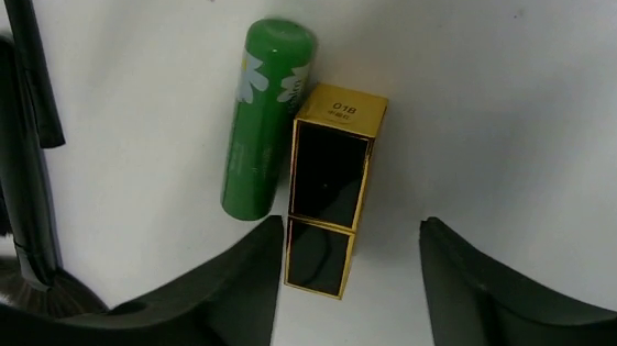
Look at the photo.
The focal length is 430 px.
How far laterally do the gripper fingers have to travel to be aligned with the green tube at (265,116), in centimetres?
Left: 2.4 centimetres.
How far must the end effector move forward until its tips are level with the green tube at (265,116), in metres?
0.009 metres.
